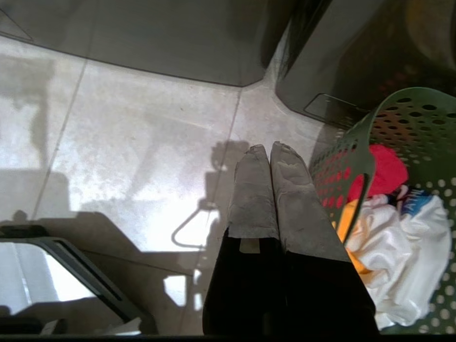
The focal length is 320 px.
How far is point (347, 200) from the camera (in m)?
0.42
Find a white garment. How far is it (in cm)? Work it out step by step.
Position in the image: (399, 240)
Opposite edges: (385, 195), (423, 316)
Apparent size = √((423 − 385)² + (316 − 195)²) = 127 px
Physical size ≈ 21.2 cm
Depth = focal length × physical size / apparent size = 320 × 21.2 / 127 = 53.4 cm
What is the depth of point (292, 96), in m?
0.64
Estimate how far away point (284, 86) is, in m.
0.64
